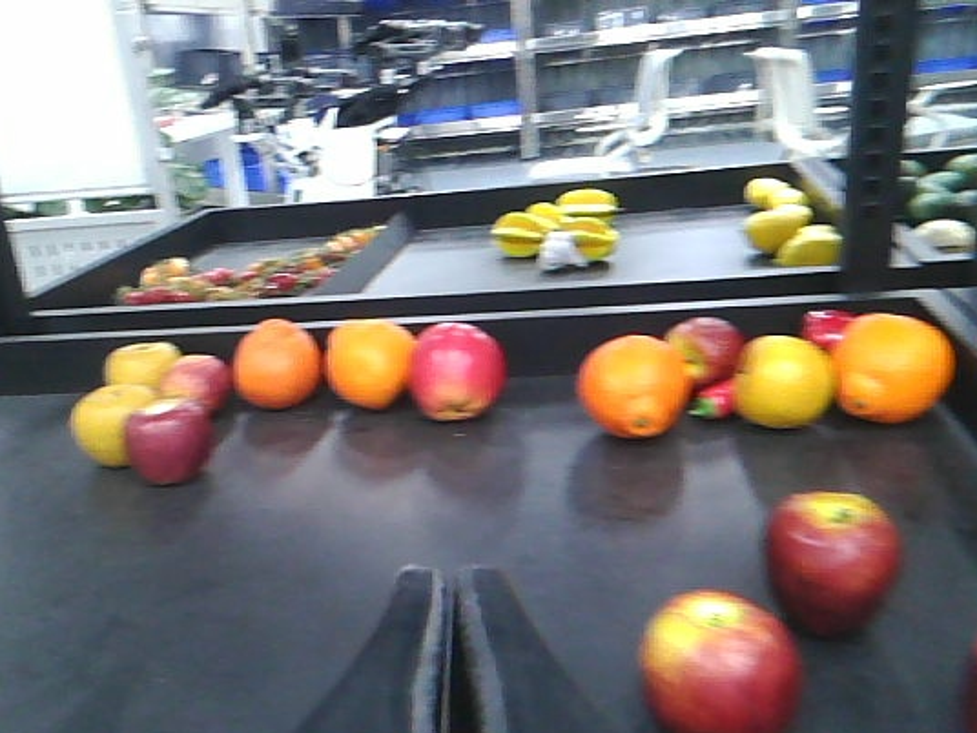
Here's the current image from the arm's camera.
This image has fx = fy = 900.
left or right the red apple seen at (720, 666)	right
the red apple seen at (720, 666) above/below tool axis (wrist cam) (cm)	down 18.8
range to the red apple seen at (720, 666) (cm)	41.6
